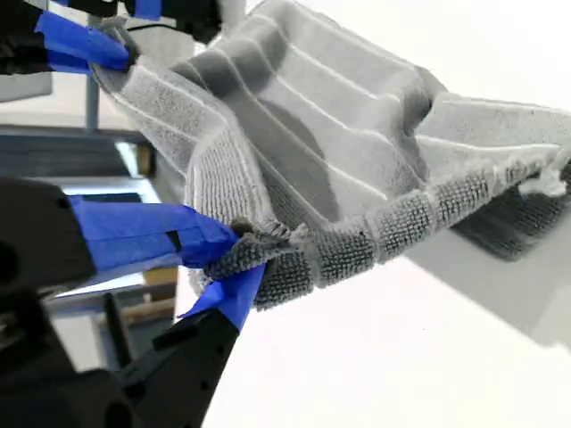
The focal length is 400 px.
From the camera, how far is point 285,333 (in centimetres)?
42.9

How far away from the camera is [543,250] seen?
0.201 metres

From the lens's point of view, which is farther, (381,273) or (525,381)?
(381,273)

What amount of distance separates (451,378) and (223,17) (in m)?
0.470

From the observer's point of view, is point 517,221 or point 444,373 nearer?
point 517,221

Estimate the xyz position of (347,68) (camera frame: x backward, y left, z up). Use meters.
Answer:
(-0.269, -0.039, 0.097)

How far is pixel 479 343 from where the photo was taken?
23.5 centimetres

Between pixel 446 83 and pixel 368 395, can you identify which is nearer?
pixel 446 83

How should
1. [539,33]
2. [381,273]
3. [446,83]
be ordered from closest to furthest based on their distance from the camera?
[539,33], [446,83], [381,273]

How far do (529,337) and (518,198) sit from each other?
7.5 centimetres

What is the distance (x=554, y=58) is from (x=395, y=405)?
24.3 cm

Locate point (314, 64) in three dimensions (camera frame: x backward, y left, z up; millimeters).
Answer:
(-281, -18, 103)

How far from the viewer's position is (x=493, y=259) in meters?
0.224

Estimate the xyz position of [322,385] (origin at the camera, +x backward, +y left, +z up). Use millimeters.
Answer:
(-378, -31, -161)

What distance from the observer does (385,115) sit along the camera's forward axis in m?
0.232

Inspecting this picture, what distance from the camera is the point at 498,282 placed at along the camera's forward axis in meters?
0.223

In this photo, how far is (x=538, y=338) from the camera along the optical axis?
8.09 inches

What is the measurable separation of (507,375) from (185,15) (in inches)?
19.56

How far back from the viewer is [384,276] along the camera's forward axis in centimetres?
29.5

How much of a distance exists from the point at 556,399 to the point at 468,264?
0.078 metres

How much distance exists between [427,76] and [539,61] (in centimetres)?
6.3

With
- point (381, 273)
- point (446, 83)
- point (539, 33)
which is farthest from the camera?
point (381, 273)

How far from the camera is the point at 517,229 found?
20.1cm
